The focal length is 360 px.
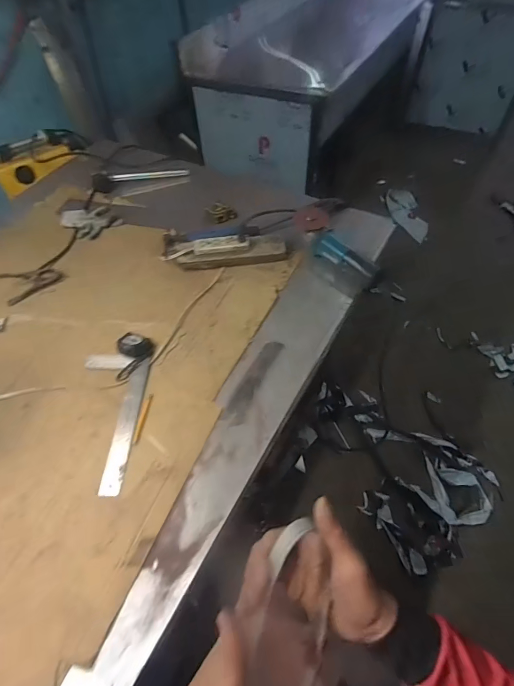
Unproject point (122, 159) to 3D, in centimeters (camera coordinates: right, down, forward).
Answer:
(-52.9, -71.5, 137.8)

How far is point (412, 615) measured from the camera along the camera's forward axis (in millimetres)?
1208

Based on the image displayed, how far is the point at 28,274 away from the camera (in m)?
0.96

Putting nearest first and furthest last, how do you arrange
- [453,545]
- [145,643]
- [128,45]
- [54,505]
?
[145,643], [54,505], [453,545], [128,45]

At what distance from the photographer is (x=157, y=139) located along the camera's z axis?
205.6 centimetres

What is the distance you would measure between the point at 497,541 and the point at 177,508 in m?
1.21

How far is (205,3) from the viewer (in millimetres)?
2156

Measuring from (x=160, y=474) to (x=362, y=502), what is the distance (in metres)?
0.99

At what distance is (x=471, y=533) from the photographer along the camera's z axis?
1.30m

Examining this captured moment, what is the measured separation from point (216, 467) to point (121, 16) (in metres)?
2.21

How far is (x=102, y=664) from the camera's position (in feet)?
1.74

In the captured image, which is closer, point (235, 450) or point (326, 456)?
point (235, 450)

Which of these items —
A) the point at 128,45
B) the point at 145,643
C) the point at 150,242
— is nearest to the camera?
the point at 145,643

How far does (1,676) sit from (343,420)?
130.0 cm

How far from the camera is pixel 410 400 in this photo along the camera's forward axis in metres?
1.61

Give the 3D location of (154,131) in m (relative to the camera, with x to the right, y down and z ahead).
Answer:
(-0.594, -1.212, 2.035)

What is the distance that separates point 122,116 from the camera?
1876 mm

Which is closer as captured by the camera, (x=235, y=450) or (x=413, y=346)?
(x=235, y=450)

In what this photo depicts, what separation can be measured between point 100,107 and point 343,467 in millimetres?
2033

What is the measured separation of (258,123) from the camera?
1741 millimetres

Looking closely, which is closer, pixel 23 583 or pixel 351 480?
pixel 23 583

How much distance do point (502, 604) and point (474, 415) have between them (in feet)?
2.35

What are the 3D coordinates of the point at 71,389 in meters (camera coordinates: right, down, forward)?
(-0.424, 0.105, 0.793)
